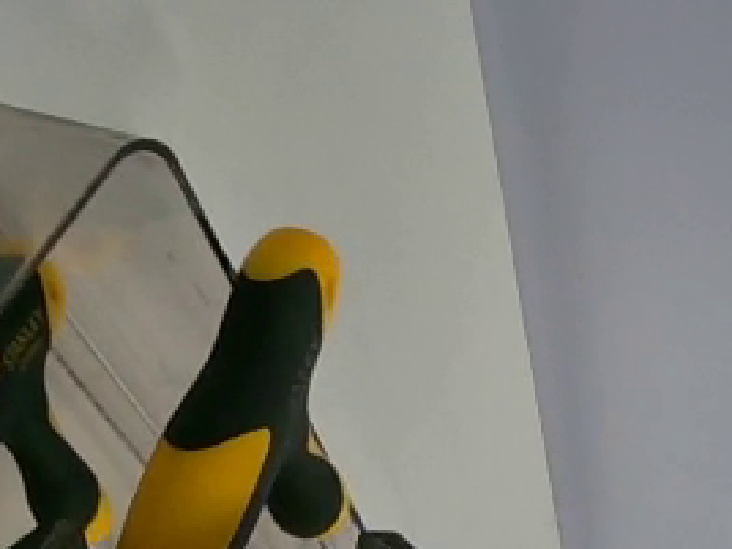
1. How far does the camera sit from pixel (118, 154)?
Options: 19.7 cm | 7.1 cm | 14.0 cm | 10.0 cm
14.0 cm
2. does pixel (397, 528) sit closer to the lens than the yellow-black handled rod at (206, 465) does
Options: No | Yes
No
3. Pixel (378, 1) nearer to the lens than pixel (452, 301)?
Options: Yes | No
Yes
4. Camera distance of pixel (613, 274)?
Options: 85.0 cm | 160.7 cm | 45.0 cm
45.0 cm
5. If I'm looking through this camera, how far away is pixel (462, 490)?
Options: 20.8 cm | 45.7 cm | 220.1 cm | 100.3 cm
45.7 cm
6. What's the z-distance of pixel (501, 4) from the camera?
Options: 76.9 cm | 112.7 cm | 35.8 cm | 52.5 cm
35.8 cm
